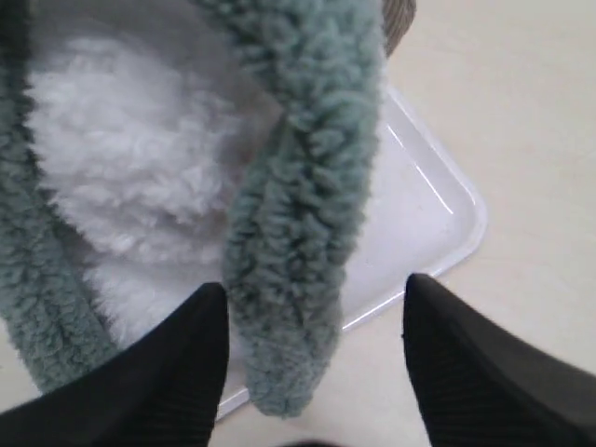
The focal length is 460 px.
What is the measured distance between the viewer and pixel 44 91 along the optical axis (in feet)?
0.35

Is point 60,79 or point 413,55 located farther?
point 413,55

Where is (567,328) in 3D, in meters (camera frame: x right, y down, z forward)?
(0.154, 0.070, 0.264)

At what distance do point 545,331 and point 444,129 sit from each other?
0.449 ft

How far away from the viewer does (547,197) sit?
0.29 meters

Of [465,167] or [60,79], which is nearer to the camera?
[60,79]

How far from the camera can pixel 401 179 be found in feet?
0.95

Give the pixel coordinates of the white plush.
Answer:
(130, 158)

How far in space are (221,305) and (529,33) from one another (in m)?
0.33

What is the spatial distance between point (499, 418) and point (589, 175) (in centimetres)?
28.8

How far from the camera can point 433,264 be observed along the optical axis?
272 mm

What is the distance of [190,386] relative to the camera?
88 millimetres

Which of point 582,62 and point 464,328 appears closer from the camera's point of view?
point 464,328

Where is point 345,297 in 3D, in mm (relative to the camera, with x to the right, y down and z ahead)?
(27, 53, 264)

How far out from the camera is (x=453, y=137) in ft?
1.00

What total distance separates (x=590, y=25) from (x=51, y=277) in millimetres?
392

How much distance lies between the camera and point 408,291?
11.2cm

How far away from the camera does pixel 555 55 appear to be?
334 mm
